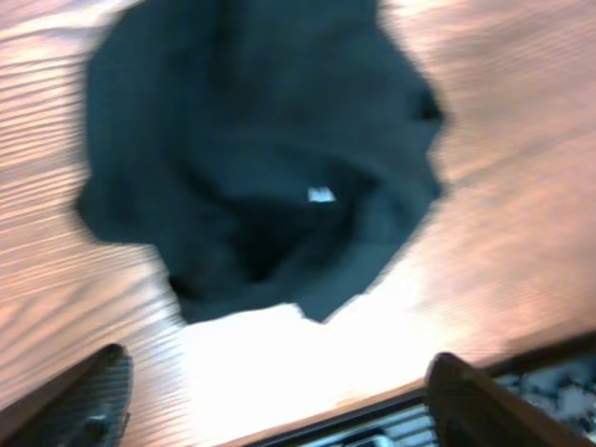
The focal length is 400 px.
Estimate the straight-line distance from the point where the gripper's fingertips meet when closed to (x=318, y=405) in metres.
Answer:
0.305

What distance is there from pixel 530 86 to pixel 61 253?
0.350 meters

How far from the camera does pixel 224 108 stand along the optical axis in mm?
240

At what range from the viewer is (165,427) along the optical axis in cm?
34.6

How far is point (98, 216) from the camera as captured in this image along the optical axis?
0.833ft

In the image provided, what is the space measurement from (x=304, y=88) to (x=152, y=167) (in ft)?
0.342

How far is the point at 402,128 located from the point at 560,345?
28.8 centimetres

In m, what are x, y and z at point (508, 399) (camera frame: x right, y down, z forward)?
(0.036, 0.030, 0.070)

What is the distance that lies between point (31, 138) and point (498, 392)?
275 millimetres

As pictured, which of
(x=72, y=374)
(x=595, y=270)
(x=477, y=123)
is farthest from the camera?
(x=595, y=270)

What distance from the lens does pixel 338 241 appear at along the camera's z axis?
263 mm

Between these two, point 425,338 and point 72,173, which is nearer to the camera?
point 72,173

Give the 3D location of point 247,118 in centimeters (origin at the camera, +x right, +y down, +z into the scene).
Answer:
(-3.0, -6.2, 23.9)

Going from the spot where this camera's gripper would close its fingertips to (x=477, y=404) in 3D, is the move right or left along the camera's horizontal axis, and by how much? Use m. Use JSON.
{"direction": "right", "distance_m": 0.037}

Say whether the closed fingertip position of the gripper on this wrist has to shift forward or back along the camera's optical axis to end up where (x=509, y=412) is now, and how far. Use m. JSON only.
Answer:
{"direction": "back", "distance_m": 0.029}

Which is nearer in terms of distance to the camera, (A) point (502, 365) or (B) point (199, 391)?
(B) point (199, 391)

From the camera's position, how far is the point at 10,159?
0.799 ft

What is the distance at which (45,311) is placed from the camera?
0.285m

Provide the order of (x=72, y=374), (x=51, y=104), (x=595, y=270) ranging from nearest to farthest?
(x=72, y=374), (x=51, y=104), (x=595, y=270)

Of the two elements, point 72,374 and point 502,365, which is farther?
point 502,365

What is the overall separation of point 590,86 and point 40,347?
1.481ft

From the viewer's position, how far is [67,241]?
26.9cm

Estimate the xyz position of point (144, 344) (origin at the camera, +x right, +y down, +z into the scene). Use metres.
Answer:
(-0.121, 0.095, 0.311)

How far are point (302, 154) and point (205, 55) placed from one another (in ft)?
0.271

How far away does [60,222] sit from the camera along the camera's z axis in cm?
26.4

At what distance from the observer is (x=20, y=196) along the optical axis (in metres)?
0.253

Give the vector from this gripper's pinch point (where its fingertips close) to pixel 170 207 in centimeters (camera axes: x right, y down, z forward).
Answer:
(-7.4, -4.4, 15.0)
